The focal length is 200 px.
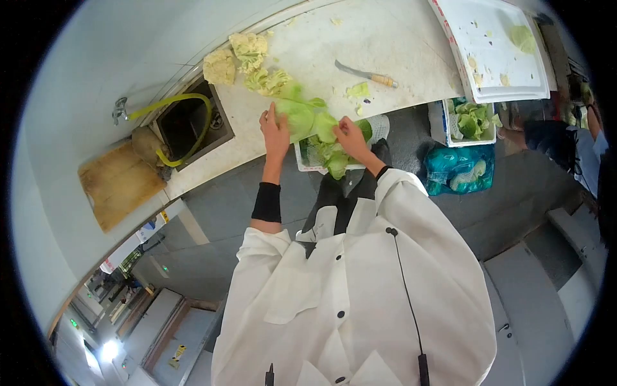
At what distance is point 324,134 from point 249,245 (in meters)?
0.363

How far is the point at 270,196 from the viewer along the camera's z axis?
0.451 metres

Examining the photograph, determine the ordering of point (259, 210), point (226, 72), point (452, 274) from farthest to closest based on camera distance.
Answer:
point (226, 72), point (259, 210), point (452, 274)

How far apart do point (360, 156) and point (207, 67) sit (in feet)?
1.844

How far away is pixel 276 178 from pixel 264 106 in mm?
300

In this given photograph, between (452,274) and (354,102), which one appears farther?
(354,102)

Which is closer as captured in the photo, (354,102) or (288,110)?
(288,110)

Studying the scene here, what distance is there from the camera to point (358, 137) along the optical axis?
49.2cm

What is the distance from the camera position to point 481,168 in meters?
1.114

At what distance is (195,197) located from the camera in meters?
1.694

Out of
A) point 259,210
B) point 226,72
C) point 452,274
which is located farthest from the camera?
point 226,72

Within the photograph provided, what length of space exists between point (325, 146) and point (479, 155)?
1.203 m

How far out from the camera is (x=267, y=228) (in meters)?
0.419

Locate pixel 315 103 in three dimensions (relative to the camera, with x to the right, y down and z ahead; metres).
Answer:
(0.009, -0.262, 0.503)

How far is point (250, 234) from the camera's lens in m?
0.383

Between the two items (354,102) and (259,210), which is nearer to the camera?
(259,210)

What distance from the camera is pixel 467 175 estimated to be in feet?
3.854

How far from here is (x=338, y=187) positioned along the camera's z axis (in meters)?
0.989

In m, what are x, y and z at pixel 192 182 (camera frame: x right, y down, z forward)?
(-0.550, -0.074, 0.790)

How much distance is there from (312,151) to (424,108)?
88.0 centimetres

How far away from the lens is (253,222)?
434mm

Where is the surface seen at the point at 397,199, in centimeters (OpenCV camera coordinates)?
(17.7, 0.2, 38.3)

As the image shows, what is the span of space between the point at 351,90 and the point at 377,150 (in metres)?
0.616
